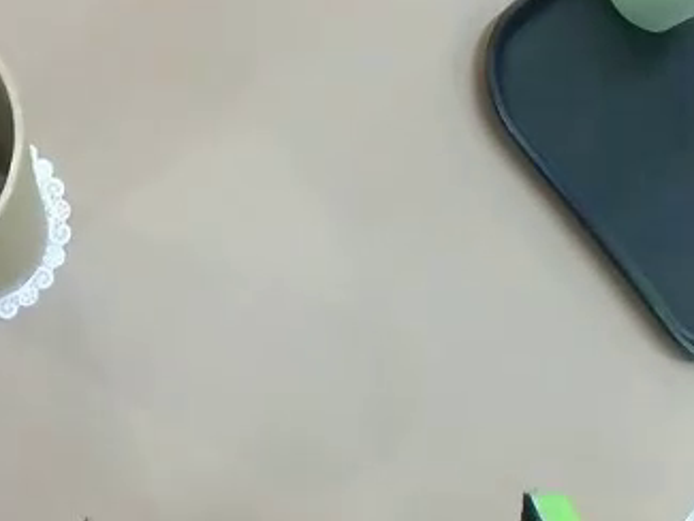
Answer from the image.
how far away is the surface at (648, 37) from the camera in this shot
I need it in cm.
Roughly 46.9 centimetres.

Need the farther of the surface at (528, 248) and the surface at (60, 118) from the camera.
The surface at (528, 248) is further away.

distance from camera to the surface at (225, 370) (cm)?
Somewhere near 37.2 centimetres.

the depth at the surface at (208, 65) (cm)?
About 38.9 centimetres from the camera.

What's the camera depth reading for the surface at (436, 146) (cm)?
41.8 centimetres, roughly.

